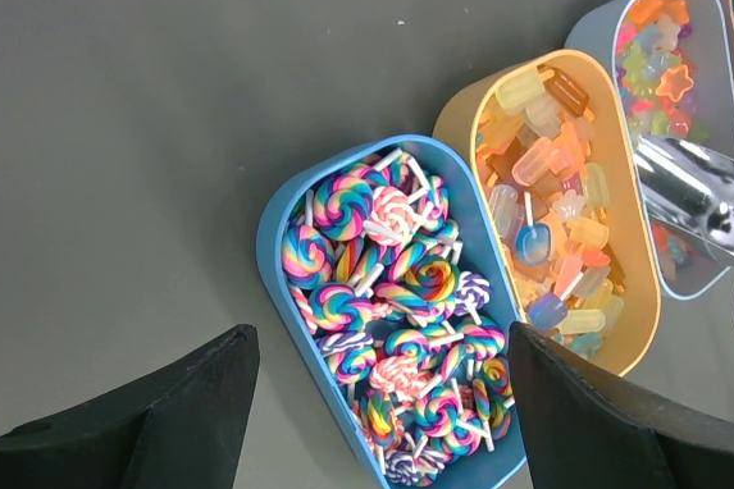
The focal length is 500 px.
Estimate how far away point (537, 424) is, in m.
0.119
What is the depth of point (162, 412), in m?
0.086
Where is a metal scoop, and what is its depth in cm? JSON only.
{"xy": [723, 204], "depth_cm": 29.7}
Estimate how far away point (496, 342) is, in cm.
27.0
